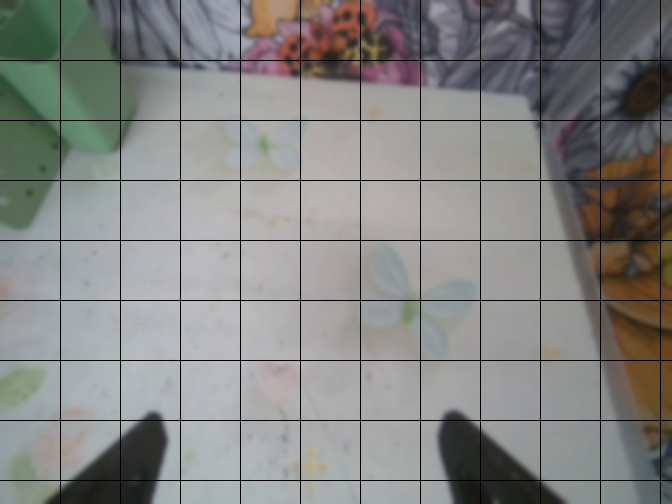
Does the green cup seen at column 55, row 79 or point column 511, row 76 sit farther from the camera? Point column 511, row 76 lies farther out.
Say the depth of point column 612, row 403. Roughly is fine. Looks like 0.27 metres.
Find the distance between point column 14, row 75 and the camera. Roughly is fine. I'd say 0.22 metres.
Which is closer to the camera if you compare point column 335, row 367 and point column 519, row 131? Closer: point column 335, row 367
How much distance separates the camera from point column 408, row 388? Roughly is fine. That's 0.25 metres.
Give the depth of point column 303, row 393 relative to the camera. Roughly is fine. Point column 303, row 393 sits about 0.23 metres away.
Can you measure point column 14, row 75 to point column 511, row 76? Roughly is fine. 0.56 metres or so.
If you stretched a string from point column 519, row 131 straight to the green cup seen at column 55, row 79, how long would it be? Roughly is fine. Best guess: 0.50 metres.
